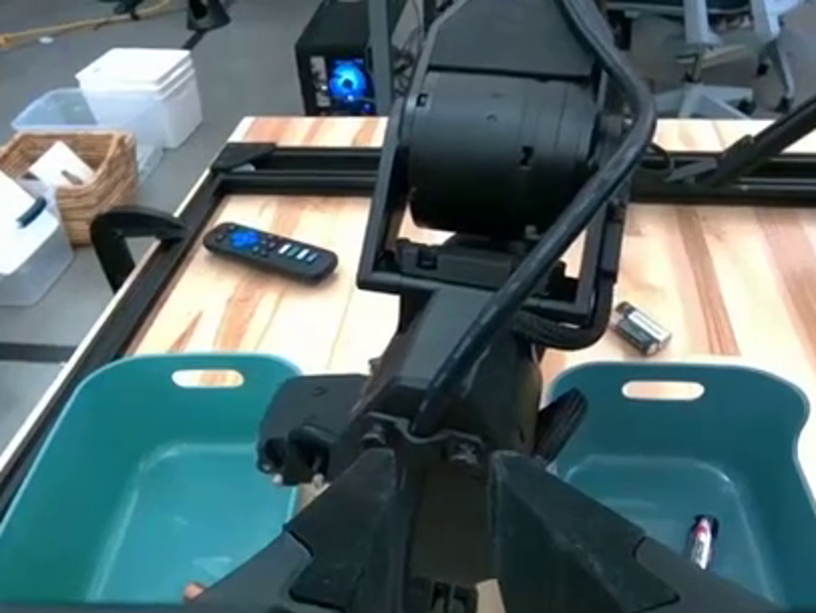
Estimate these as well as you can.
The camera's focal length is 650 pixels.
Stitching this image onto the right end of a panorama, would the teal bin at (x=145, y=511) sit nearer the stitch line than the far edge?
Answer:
Yes
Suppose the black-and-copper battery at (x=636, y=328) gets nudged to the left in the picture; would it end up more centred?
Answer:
Yes
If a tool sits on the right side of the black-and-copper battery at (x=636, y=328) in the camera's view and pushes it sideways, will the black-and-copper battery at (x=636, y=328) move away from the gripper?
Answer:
No
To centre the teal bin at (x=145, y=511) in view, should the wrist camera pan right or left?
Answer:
Left
